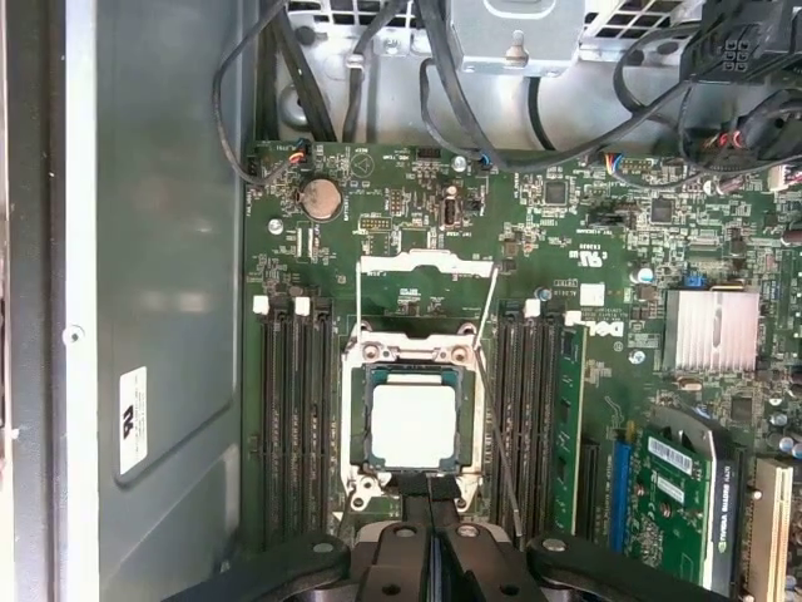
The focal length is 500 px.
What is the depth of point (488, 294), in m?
0.267
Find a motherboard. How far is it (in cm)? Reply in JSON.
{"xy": [567, 339], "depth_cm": 25.6}
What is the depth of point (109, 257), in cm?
13.9
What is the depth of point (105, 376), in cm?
13.9
